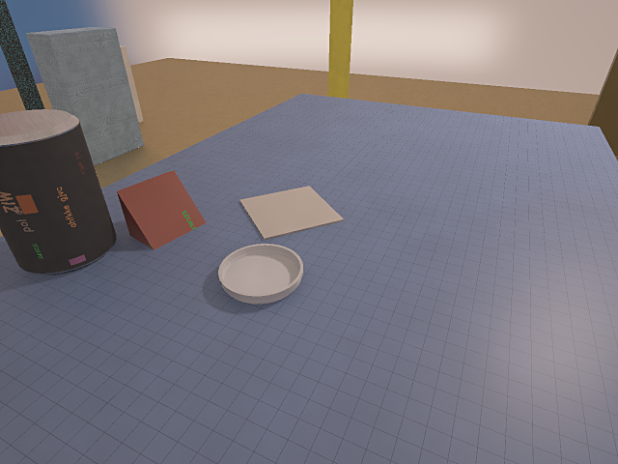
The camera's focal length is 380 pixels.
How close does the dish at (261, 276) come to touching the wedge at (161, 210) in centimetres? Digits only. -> 7
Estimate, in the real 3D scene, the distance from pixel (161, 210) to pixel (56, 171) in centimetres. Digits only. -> 9
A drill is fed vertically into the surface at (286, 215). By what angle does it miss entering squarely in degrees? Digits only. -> 0
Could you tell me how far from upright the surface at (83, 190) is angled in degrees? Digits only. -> 0
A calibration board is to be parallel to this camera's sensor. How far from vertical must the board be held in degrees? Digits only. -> 33
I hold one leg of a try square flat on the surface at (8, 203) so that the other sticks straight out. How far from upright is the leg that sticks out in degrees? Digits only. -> 90
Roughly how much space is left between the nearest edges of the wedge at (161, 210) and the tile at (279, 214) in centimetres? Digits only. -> 4
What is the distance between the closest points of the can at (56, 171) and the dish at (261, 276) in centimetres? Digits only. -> 10
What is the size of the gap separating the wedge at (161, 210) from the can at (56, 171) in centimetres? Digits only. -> 1
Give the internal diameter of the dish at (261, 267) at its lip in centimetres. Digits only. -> 6
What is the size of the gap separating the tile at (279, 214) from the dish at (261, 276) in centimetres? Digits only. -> 2
